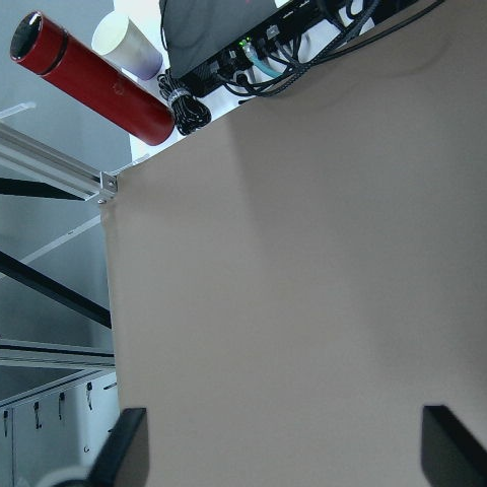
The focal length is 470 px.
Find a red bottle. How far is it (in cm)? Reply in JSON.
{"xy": [93, 78], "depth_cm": 58.1}
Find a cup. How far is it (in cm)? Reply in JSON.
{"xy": [128, 46], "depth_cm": 68.5}
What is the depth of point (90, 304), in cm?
138.5
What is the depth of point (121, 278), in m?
0.57
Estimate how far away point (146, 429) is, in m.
0.16
